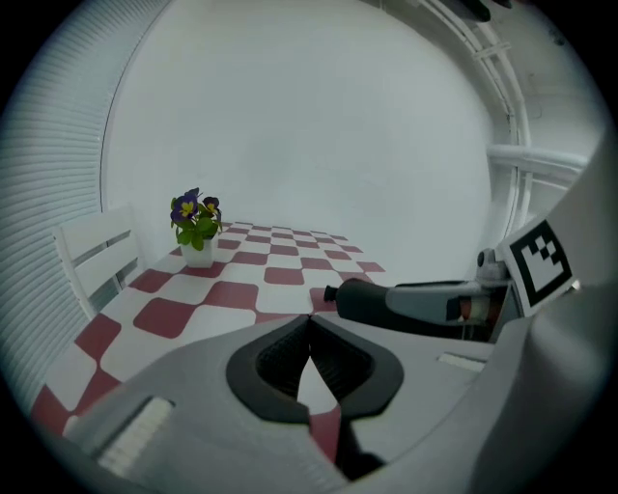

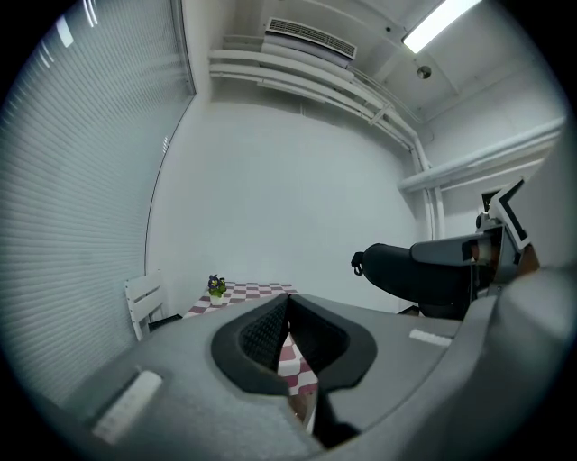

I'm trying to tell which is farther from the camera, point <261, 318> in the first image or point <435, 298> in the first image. Point <261, 318> in the first image.
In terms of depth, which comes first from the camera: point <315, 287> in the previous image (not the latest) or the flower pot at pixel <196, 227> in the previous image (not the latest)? The flower pot at pixel <196, 227> in the previous image (not the latest).
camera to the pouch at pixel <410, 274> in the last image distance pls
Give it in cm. 13.6 centimeters.
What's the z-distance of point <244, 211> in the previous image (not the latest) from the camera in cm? 60.8 centimeters.
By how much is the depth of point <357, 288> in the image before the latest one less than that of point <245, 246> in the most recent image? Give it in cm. 84.9 centimeters.
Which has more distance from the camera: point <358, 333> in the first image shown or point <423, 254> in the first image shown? Point <423, 254> in the first image shown.
